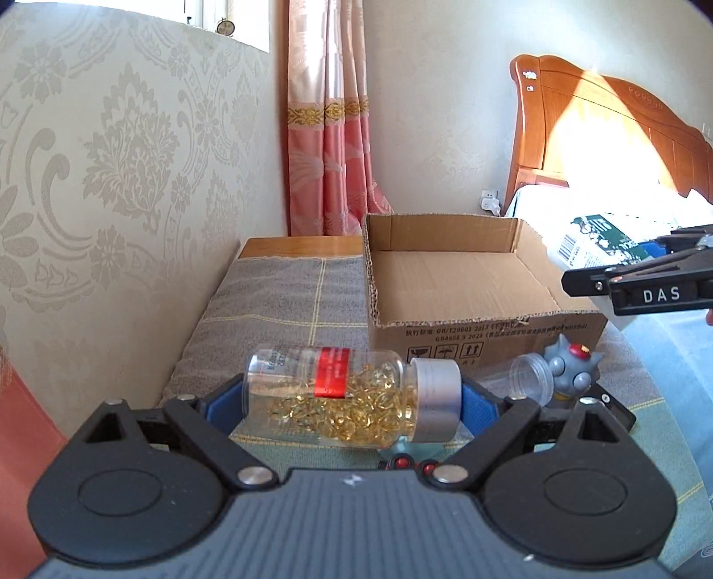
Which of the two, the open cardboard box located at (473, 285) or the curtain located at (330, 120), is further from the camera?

That's the curtain.

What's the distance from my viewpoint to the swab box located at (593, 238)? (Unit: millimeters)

About 177mm from the camera.

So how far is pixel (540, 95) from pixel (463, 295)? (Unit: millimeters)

Estimated: 1319mm.

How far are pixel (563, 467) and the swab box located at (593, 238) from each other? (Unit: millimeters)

Roughly 186mm.

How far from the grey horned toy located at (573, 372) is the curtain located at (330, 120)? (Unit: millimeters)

They're about 837mm apart.

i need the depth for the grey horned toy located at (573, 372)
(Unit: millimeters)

239mm, roughly.

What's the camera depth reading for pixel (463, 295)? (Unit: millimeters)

Approximately 403mm.

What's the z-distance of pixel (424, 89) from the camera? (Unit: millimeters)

Pixel (424, 89) sits about 1226mm away.

